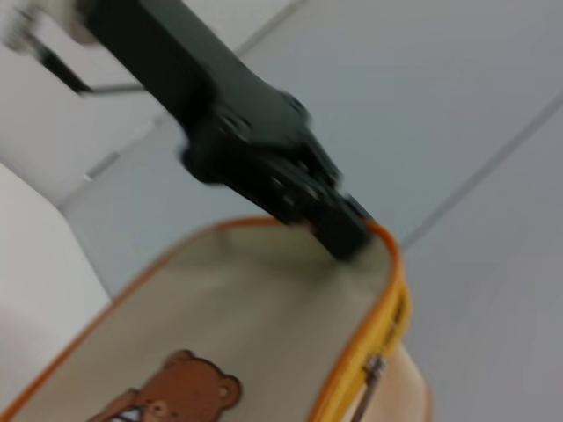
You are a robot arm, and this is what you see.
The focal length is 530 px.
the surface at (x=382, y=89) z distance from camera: 67 cm
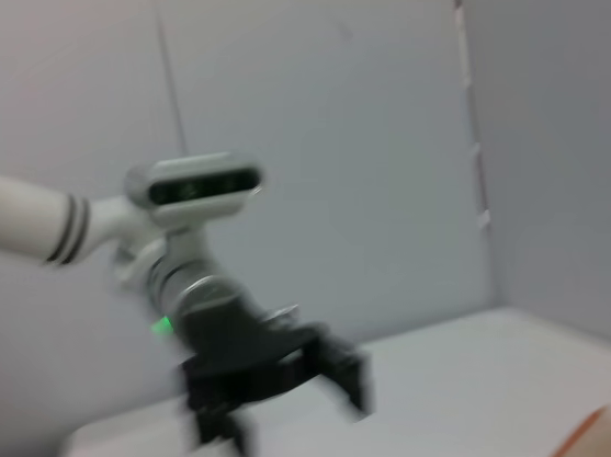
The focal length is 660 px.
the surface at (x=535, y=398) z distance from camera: 67 cm
